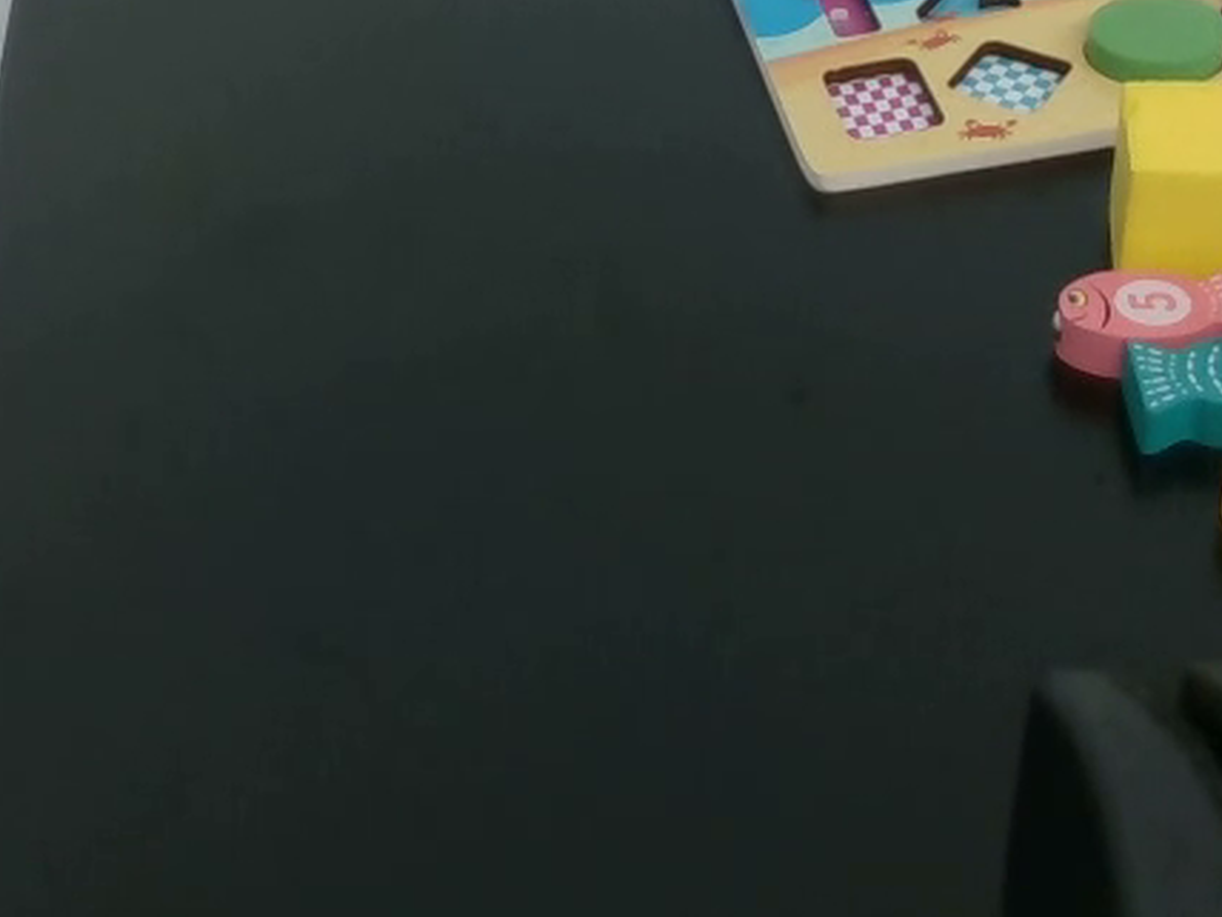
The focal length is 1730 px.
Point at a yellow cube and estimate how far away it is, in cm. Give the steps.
Position in the image: (1209, 178)
Edge pixels: (1197, 272), (1221, 85)
Size in pixels = √((1221 − 1197)² + (272 − 85)²) = 189 px
Physical size ≈ 4.4 cm
Distance = focal length × physical size ÷ size in pixels = 1730 × 4.4 ÷ 189 = 40.3 cm
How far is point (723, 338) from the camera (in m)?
0.395
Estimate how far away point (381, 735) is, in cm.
31.9
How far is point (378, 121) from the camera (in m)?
0.489
